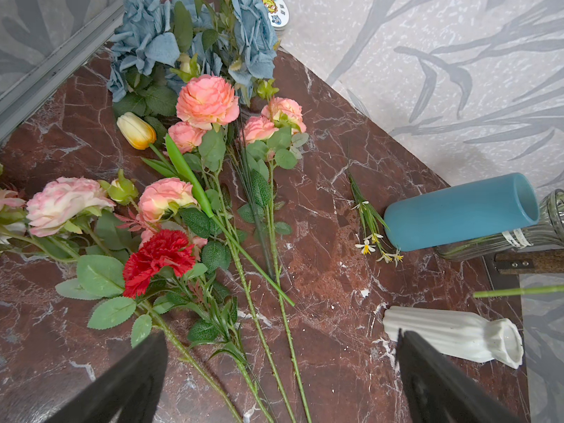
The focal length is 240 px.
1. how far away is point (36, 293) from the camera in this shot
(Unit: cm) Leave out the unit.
25.0
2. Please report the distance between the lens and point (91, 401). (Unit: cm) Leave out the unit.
6.3
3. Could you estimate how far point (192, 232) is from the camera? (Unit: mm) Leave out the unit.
294
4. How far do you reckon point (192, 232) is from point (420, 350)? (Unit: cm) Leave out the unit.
26.7
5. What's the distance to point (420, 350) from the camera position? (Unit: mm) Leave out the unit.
79
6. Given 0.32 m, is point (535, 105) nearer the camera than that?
no
